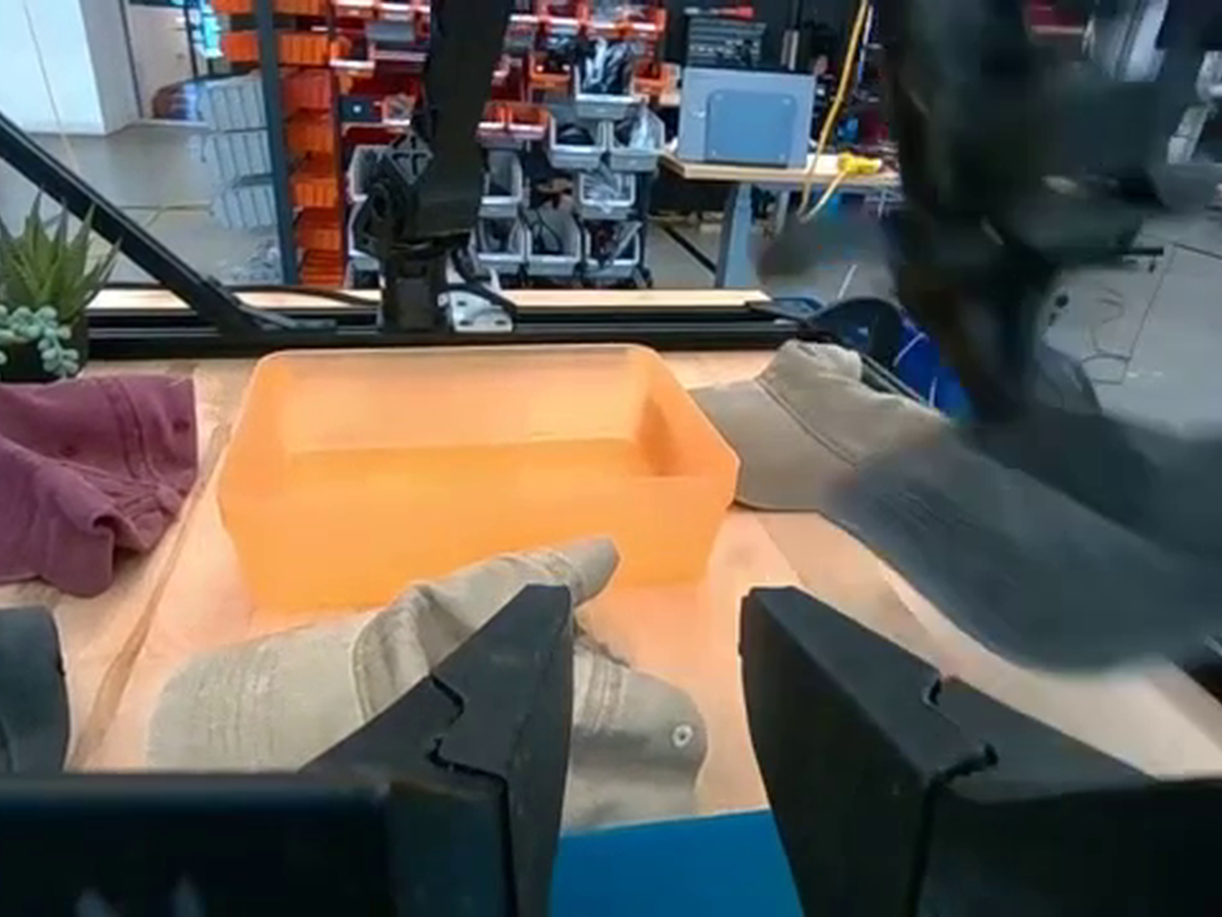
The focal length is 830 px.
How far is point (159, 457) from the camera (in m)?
0.48
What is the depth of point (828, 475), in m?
0.52
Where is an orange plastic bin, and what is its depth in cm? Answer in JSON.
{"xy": [434, 457], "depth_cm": 55.0}
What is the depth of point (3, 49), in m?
4.20
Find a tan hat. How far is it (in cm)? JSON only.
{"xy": [276, 696], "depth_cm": 29.3}
